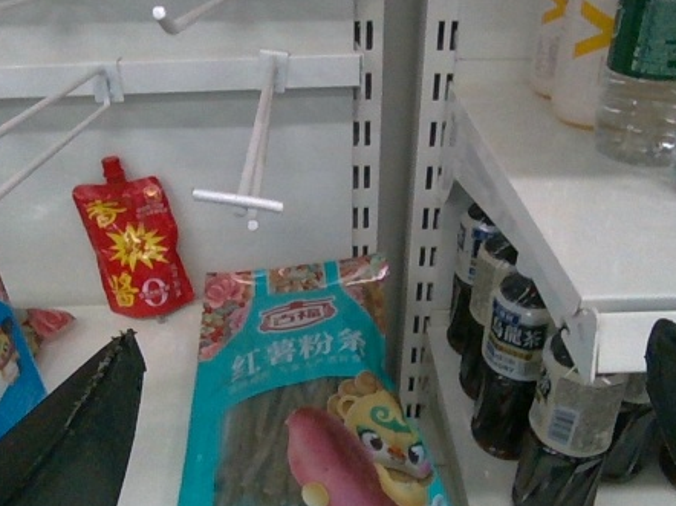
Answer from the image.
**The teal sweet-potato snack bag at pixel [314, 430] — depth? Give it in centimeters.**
47.3

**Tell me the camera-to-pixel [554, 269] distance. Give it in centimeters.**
32.8

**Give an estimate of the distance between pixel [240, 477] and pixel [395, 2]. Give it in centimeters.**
42.9

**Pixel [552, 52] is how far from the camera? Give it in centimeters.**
50.6

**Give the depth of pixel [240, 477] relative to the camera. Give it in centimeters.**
46.0

